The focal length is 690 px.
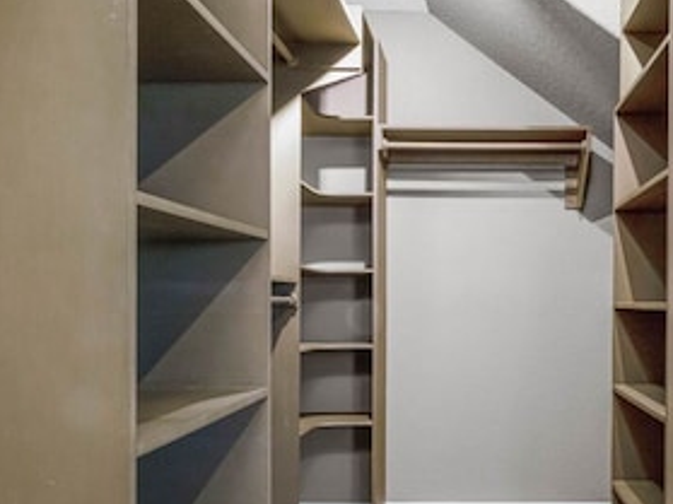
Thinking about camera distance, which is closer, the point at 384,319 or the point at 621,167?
the point at 621,167

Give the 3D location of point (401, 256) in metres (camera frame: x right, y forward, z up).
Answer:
(0.35, 3.53, -0.03)

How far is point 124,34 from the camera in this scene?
1026 millimetres

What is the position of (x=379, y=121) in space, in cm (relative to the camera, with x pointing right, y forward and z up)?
(22, 324, 60)

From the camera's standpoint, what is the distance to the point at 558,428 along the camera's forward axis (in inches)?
131

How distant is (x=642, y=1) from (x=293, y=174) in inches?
57.7

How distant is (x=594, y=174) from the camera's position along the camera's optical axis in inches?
130

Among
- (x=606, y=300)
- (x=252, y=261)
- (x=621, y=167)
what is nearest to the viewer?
(x=252, y=261)

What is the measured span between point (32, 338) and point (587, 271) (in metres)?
2.83

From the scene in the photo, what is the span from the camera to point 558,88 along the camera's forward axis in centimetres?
319

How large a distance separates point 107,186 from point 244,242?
2.03ft

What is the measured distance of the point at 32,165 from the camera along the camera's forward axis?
105cm

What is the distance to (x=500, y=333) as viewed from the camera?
3411 millimetres

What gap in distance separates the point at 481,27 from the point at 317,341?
5.72 ft

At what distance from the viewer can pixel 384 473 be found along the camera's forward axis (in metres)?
3.47

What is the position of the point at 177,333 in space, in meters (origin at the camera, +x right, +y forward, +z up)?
(-0.34, 1.65, -0.19)

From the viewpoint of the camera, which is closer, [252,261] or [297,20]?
[252,261]

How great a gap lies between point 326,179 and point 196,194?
6.52ft

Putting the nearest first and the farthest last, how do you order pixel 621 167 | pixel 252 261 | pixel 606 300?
pixel 252 261
pixel 621 167
pixel 606 300

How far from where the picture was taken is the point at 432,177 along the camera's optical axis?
3480 millimetres

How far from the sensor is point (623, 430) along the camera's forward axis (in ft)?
8.11

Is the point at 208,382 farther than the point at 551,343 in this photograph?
No

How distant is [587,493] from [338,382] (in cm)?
137
